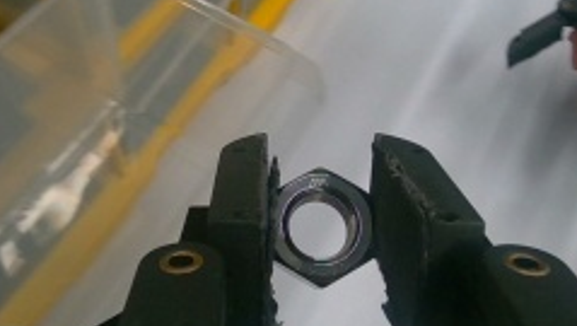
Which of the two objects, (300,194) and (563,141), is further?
(563,141)

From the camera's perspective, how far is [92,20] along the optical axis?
0.164 meters

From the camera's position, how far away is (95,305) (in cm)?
29.4

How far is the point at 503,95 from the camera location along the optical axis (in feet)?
1.338

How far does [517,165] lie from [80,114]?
1.002ft

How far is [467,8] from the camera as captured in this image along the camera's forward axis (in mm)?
445

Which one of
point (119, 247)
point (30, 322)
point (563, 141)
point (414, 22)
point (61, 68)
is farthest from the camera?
point (414, 22)

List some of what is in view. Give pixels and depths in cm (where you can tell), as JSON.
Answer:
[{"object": "steel hex nut", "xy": [319, 225], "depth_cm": 33.6}, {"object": "clear drawer", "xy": [3, 146]}]

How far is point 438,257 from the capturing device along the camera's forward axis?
0.075 metres

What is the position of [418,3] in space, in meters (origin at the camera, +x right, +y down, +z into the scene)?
(0.110, -0.135, 0.441)

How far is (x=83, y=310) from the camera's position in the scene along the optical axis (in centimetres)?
29.2

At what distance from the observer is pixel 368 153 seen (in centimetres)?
36.7

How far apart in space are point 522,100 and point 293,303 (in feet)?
0.792

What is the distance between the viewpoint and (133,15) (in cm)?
16.6

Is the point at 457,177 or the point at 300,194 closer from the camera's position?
the point at 300,194

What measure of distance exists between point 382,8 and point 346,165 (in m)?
0.153

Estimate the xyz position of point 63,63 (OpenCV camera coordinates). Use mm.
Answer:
(-72, -32, 165)

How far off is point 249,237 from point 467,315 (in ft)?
0.109
